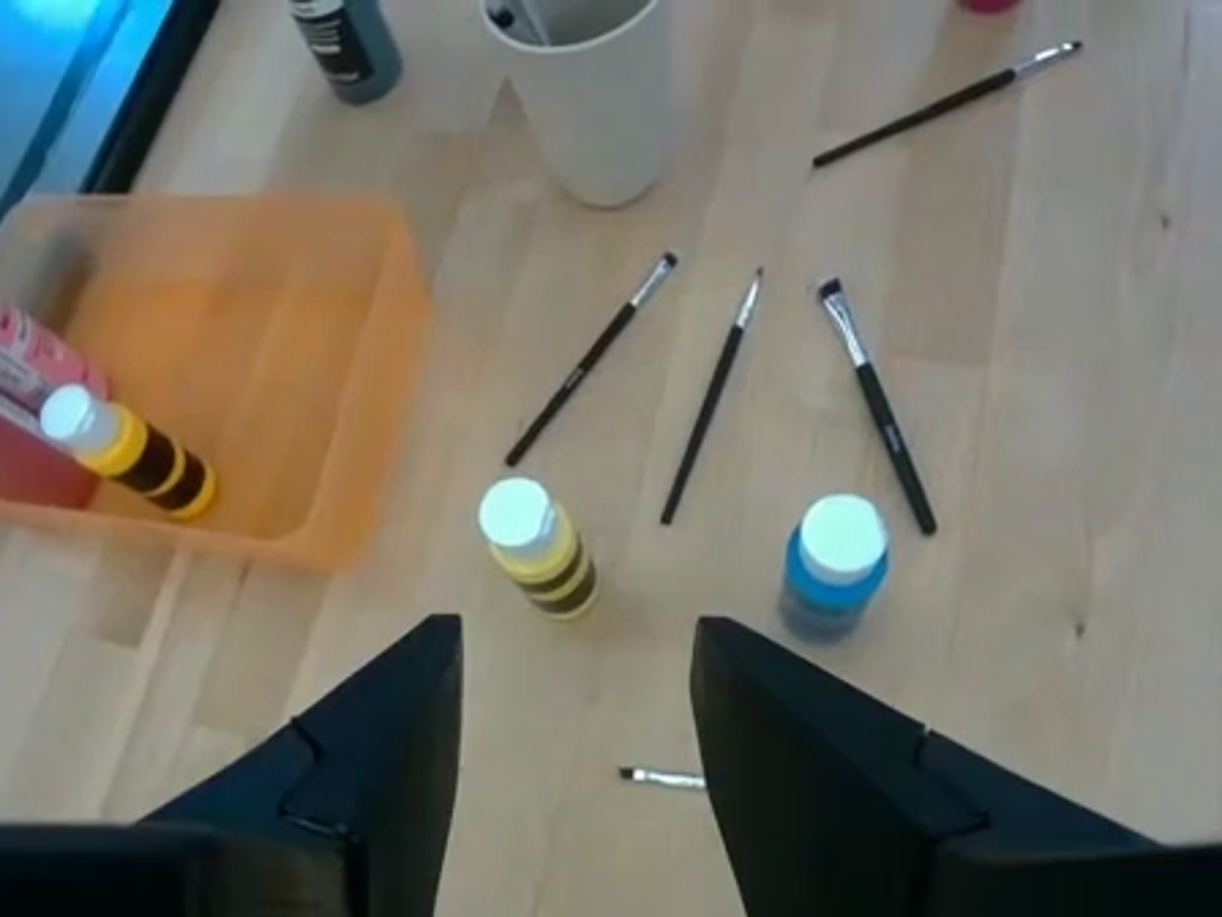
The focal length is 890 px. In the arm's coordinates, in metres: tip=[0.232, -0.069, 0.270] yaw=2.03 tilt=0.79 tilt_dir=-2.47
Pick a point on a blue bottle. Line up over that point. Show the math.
Blue bottle: at (833, 560)
Where the gripper would land: (671, 820)
Error right in the image ≈ 0.062 m
Error up in the image ≈ 0.071 m
Image right, in the arm's axes = (cos(yaw), sin(yaw)) = (cos(2.03), sin(2.03)) = (-0.443, 0.896)
Image up, in the arm's axes = (-sin(yaw), cos(yaw)) = (-0.896, -0.443)
Move = error right × image right + error up × image up = 0.062 × (-0.443, 0.896) + 0.071 × (-0.896, -0.443) = (-0.091, 0.024) m
New position = tip + move = (0.232, -0.069) + (-0.091, 0.024) = (0.141, -0.045) m
Length of the move = √((-0.091)² + 0.024²) = 0.094 m
Already lined up (within 0.02 m)? 0.094 ≥ 0.02, so no
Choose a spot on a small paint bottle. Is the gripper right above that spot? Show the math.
Small paint bottle: at (544, 558)
Where the gripper would land: (671, 820)
Error right in the image ≈ -0.037 m
Error up in the image ≈ 0.088 m
Image right, in the arm's axes = (cos(yaw), sin(yaw)) = (cos(2.03), sin(2.03)) = (-0.443, 0.896)
Image up, in the arm's axes = (-sin(yaw), cos(yaw)) = (-0.896, -0.443)
Move = error right × image right + error up × image up = -0.037 × (-0.443, 0.896) + 0.088 × (-0.896, -0.443) = (-0.062, -0.072) m
New position = tip + move = (0.232, -0.069) + (-0.062, -0.072) = (0.170, -0.141) m
Length of the move = √((-0.062)² + (-0.072)²) = 0.095 m
Lined up (within 0.02 m)? 0.095 ≥ 0.02, so no
